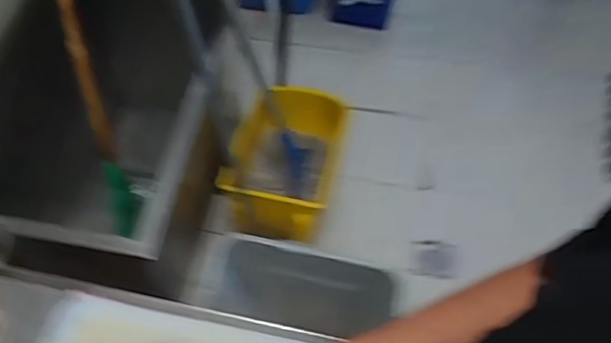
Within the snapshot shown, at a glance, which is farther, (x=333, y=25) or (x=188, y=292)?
(x=333, y=25)

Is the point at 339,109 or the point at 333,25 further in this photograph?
the point at 333,25

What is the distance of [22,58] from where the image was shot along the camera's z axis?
113.4 cm

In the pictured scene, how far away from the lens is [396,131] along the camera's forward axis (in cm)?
188.3

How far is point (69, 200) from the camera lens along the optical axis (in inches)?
55.09

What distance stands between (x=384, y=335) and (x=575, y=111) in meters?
1.785

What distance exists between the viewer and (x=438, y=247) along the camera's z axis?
165.2cm

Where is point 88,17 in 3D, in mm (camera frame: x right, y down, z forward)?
(-434, -310, 1068)

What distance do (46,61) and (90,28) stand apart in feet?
0.484

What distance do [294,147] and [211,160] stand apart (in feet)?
0.875

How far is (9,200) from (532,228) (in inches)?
59.28

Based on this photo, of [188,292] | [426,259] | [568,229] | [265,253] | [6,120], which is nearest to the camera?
[265,253]

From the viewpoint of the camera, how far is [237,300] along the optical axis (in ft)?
3.580

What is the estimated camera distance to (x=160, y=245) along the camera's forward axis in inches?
35.16

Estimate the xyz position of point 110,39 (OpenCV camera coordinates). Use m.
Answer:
(-0.409, -0.279, 1.124)

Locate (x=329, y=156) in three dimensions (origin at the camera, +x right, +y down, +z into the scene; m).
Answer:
(0.065, -0.043, 1.676)

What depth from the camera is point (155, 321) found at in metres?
0.625

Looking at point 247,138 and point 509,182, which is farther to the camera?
point 509,182

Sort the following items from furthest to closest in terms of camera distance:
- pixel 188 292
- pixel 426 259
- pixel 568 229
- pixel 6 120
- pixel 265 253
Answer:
pixel 568 229, pixel 426 259, pixel 188 292, pixel 6 120, pixel 265 253

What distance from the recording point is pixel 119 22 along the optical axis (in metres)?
1.083

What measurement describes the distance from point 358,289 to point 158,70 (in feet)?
2.134

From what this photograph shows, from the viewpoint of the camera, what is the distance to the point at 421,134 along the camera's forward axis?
1.894m

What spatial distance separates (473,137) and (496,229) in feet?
1.139
